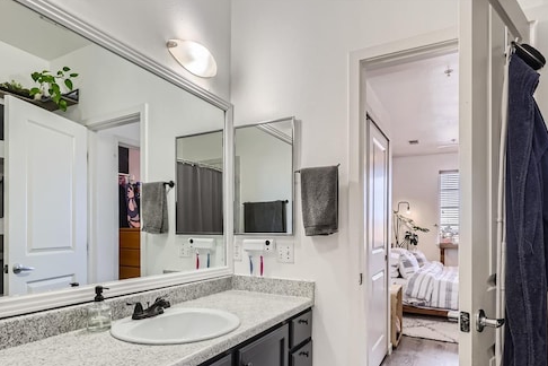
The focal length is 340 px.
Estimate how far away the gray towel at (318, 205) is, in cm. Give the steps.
Edge pixels: (318, 166), (321, 235)
Real size ≈ 37.0 cm
Size in pixels = √((321 - 318)² + (235 - 166)²) = 69 px
Depth = focal length × real size / size in pixels = 340 × 37.0 / 69 = 182.3 cm
